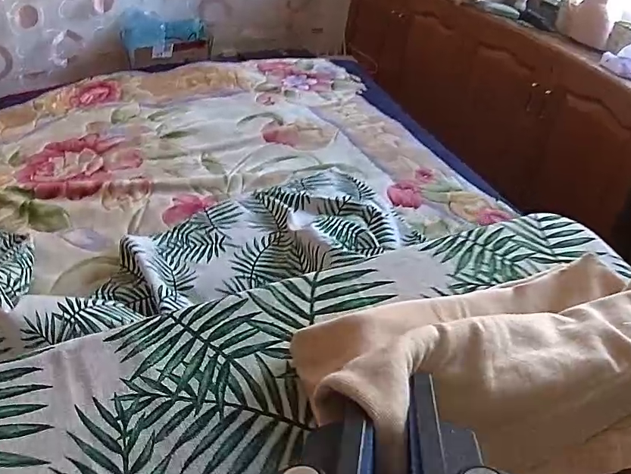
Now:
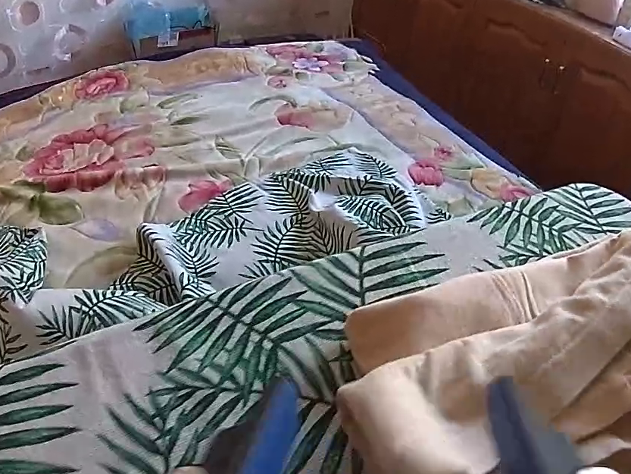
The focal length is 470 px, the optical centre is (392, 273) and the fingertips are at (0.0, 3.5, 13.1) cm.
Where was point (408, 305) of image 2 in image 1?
[346, 328]
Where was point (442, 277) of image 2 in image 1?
[386, 303]
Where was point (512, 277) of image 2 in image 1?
[451, 304]
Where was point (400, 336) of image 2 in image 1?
[337, 357]
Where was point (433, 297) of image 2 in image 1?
[370, 321]
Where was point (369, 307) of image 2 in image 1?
[312, 329]
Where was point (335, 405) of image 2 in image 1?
[277, 417]
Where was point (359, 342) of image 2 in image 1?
[302, 361]
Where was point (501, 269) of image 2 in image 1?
[445, 296]
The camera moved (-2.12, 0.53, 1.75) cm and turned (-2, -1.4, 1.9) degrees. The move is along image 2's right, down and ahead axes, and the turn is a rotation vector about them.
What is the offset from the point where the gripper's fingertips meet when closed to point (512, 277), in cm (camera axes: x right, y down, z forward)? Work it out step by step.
Same point in image 1: (451, 304)
Lens distortion: small
Corrected for the turn = (451, 304) rotated by (2, 1.4, -1.9) degrees = (463, 285)
Disparity in x = 463 - 512 = -49 px
Pixels from centre = 463 - 392 = 71 px
Depth = (focal length · move right - pixels from centre · move ahead) / disparity = (470 · (-2.12) - 71 · 1.75) / (-49) = (-996.4 - 124.25) / (-49) = -1120.65 / (-49) = 22.9 cm
Right of the camera ≈ 6.0 cm
Down from the camera ≈ 0.2 cm
Offset = (right, down, depth) - fingertips = (6.0, 0.2, 22.9) - (0.0, 3.5, 13.1) = (6.0, -3.3, 9.8) cm
Between the fingers? no
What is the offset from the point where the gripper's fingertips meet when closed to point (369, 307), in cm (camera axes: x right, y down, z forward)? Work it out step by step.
Same point in image 1: (312, 329)
Lens distortion: small
Corrected for the turn = (312, 329) rotated by (2, 1.4, -1.9) degrees = (326, 315)
Disparity in x = 326 - 369 = -43 px
Pixels from centre = 326 - 392 = -66 px
Depth = (focal length · move right - pixels from centre · move ahead) / disparity = (470 · (-2.12) - (-66) · 1.75) / (-43) = (-996.4 - (-115.5)) / (-43) = -880.9 / (-43) = 20.5 cm
Right of the camera = (x - centre x) · depth / focal length = (369 - 392) · 20.5 / 470 = -1.0 cm
Down from the camera = (y - centre y) · depth / focal length = (307 - 273) · 20.5 / 470 = 1.5 cm
Offset = (right, down, depth) - fingertips = (-1.0, 1.5, 20.5) - (0.0, 3.5, 13.1) = (-1.0, -2.0, 7.4) cm
Between the fingers? no
